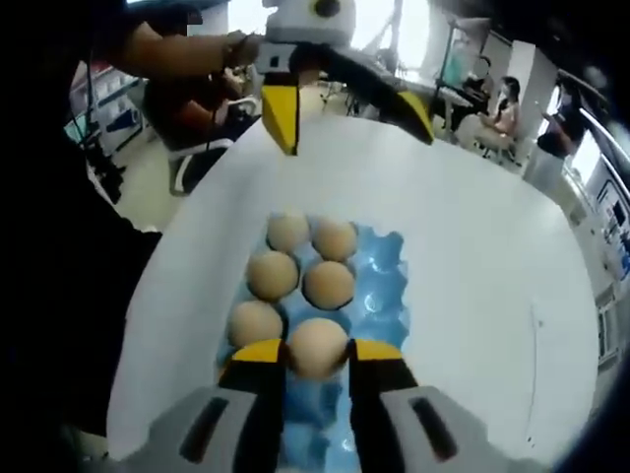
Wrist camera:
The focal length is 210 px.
depth reading for pixel column 227, row 226 ... 0.240 m
pixel column 321, row 166 camera range ... 0.317 m
range to pixel column 161, row 297 ... 0.179 m
distance from camera to pixel column 350, row 168 ... 0.317 m
straight-line distance pixel column 161, row 297 to pixel column 350, row 168 ... 0.324 m
which farther pixel column 209, row 259 or pixel column 323, row 172 ... pixel column 323, row 172
pixel column 325, row 322 to pixel column 209, row 259 dist ... 0.160 m
pixel column 325, row 322 depth (from camera) ... 0.118 m
